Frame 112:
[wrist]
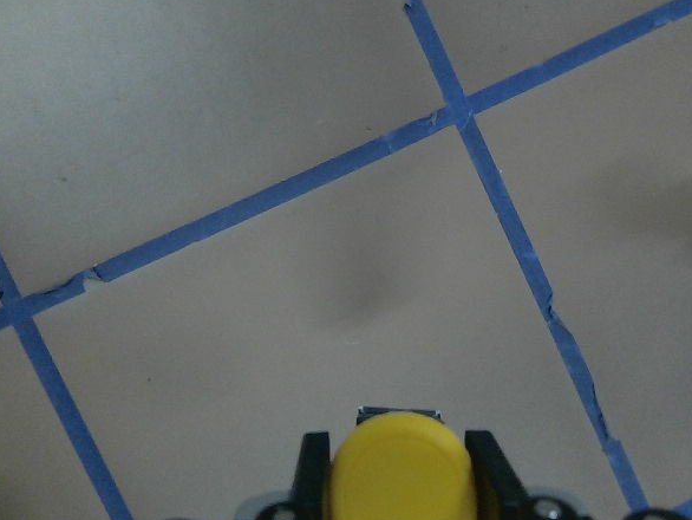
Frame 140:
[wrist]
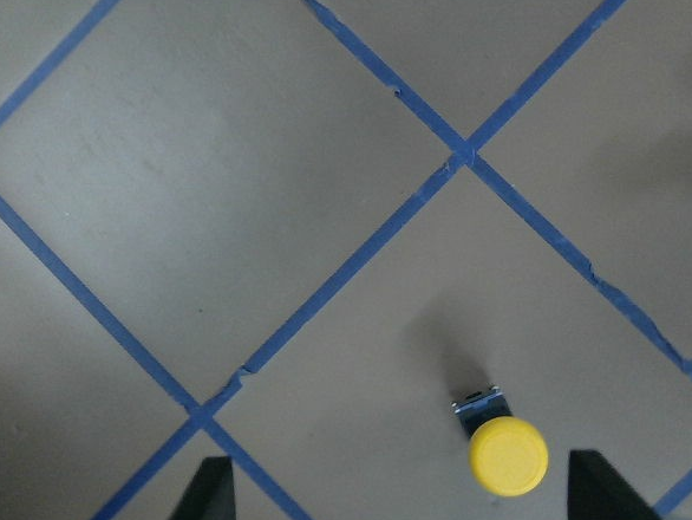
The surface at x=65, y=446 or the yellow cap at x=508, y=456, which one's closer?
yellow cap at x=508, y=456

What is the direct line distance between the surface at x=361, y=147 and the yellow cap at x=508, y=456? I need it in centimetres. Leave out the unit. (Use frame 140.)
20

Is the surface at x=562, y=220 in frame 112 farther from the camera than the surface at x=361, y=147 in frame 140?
no

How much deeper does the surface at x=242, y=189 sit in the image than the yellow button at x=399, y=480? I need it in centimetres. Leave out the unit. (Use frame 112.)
13

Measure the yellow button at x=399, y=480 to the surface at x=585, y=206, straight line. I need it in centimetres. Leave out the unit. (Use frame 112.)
19

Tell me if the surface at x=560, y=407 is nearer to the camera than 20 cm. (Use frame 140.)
no

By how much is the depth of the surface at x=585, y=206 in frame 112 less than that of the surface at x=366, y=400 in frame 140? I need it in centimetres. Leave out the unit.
7

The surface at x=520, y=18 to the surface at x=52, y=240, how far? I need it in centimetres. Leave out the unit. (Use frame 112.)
26

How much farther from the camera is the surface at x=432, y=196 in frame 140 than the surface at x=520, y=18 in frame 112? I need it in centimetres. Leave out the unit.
7

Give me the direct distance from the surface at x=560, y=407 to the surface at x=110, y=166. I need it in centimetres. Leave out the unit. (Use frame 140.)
33

